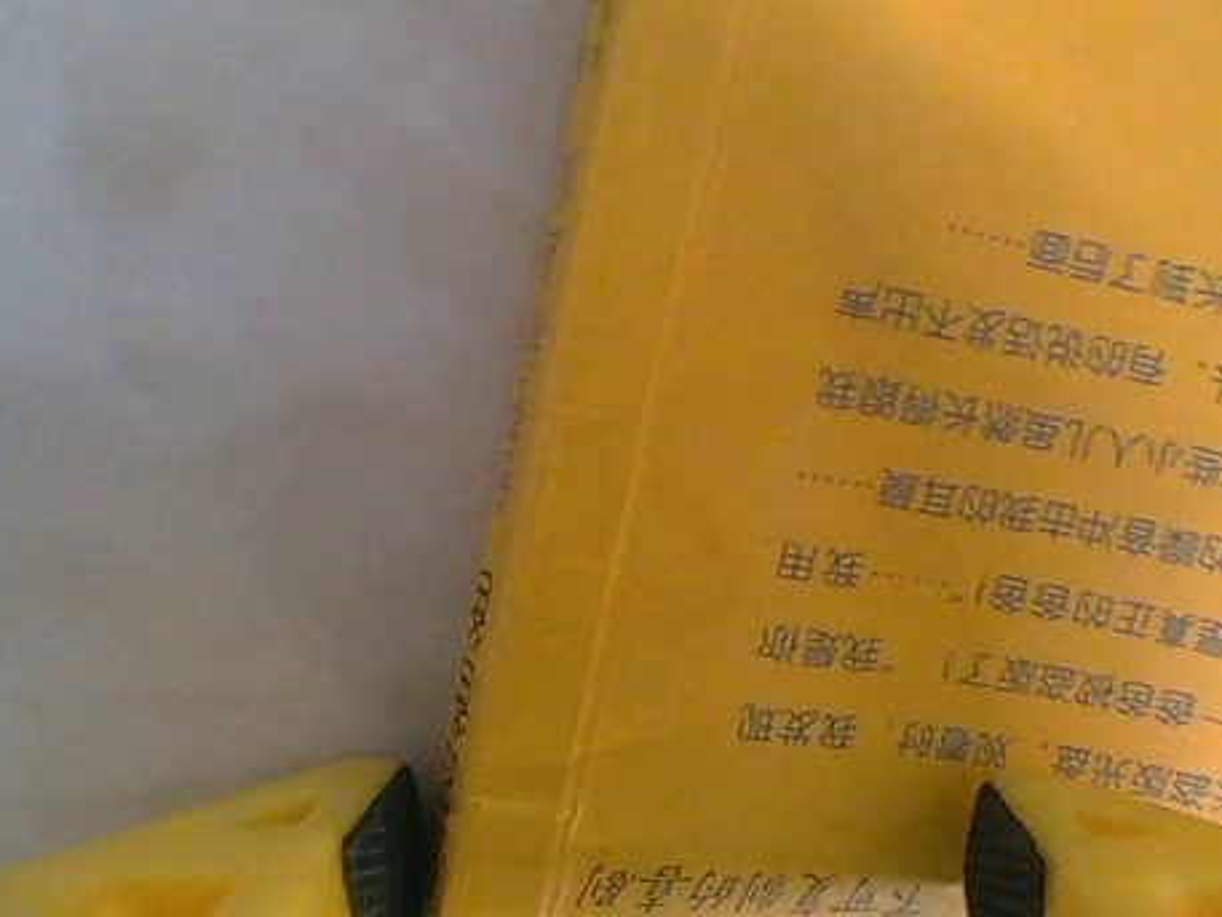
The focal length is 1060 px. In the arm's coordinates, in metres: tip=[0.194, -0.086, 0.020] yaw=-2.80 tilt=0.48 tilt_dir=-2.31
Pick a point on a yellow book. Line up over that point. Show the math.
Yellow book: at (1041, 378)
Spot straight below the gripper: (697, 817)
Gap right in the picture ≈ 0.025 m
Gap up in the picture ≈ 0.040 m
Picture right, in the arm's axes = (cos(yaw), sin(yaw)) = (cos(-2.80), sin(-2.80)) = (-0.942, -0.335)
Picture up, in the arm's axes = (-sin(yaw), cos(yaw)) = (0.335, -0.942)
Move = gap right × picture right + gap up × picture up = 0.025 × (-0.942, -0.335) + 0.040 × (0.335, -0.942) = (-0.010, -0.046) m
New position = tip + move = (0.194, -0.086) + (-0.010, -0.046) = (0.184, -0.132) m
Distance to move = √((-0.010)² + (-0.046)²) = 0.047 m
Lined up before moving (within 0.02 m)? 0.047 ≥ 0.02, so no
